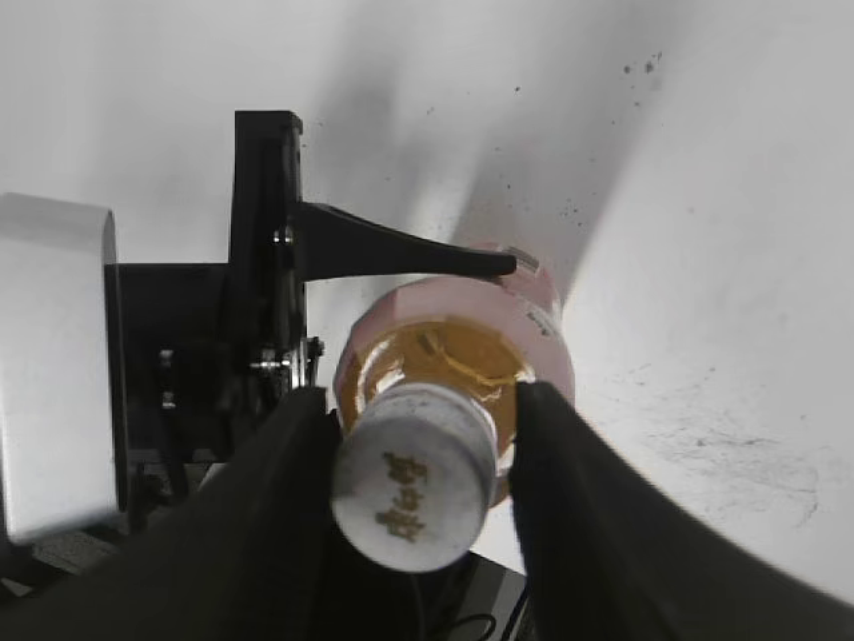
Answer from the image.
how far is the cap at (x=412, y=489) off the gripper centerline, left or right, in millimeters?
Answer: Left: 2 mm.
how far is the cap at (x=412, y=489) off the gripper line vertically in the hand cam
Answer in millimeters.
Answer: Down: 4 mm.
